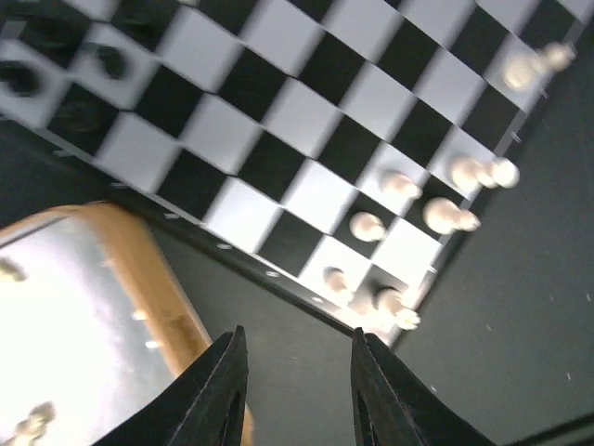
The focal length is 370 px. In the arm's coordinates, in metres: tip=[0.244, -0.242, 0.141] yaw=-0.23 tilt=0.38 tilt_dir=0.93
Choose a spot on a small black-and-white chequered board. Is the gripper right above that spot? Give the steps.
Small black-and-white chequered board: pixel (261, 115)
Where the gripper would land: (269, 263)
Error right in the image ~ -0.005 m
Error up in the image ~ 0.082 m
Image right, in the arm's axes = (cos(yaw), sin(yaw)) = (cos(-0.23), sin(-0.23)) = (0.974, -0.228)
Image up, in the arm's axes = (-sin(yaw), cos(yaw)) = (0.228, 0.974)
Move = error right * image right + error up * image up = -0.005 * (0.974, -0.228) + 0.082 * (0.228, 0.974) = (0.014, 0.081) m
Target = tip + move = (0.244, -0.242) + (0.014, 0.081) = (0.258, -0.161) m
Distance to move = sqrt(0.014**2 + 0.081**2) = 0.082 m
Lined up (within 0.02 m)? 0.082 >= 0.02, so no
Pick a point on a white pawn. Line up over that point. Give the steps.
White pawn: pixel (444, 217)
Where the gripper would land: (269, 263)
Error right in the image ~ 0.097 m
Error up in the image ~ 0.027 m
Image right, in the arm's axes = (cos(yaw), sin(yaw)) = (cos(-0.23), sin(-0.23)) = (0.974, -0.228)
Image up, in the arm's axes = (-sin(yaw), cos(yaw)) = (0.228, 0.974)
Move = error right * image right + error up * image up = 0.097 * (0.974, -0.228) + 0.027 * (0.228, 0.974) = (0.101, 0.004) m
Target = tip + move = (0.244, -0.242) + (0.101, 0.004) = (0.345, -0.238) m
Distance to move = sqrt(0.101**2 + 0.004**2) = 0.101 m
Lined up already (within 0.02 m)? 0.101 >= 0.02, so no
